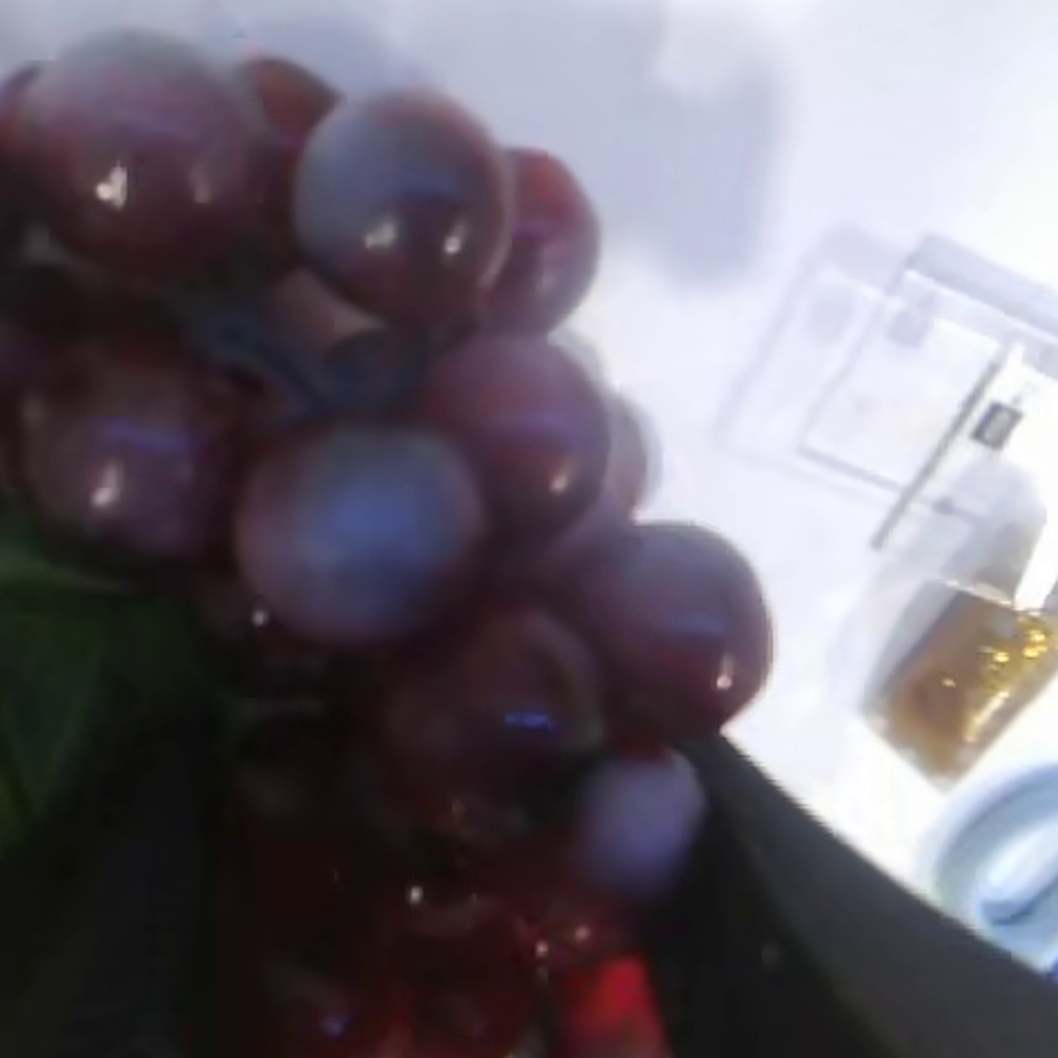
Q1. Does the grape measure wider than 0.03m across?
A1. no

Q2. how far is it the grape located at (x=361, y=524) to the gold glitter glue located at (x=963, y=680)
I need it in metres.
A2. 0.106m

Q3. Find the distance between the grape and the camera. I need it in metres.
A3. 0.082m

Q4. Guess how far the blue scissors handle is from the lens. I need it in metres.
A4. 0.180m

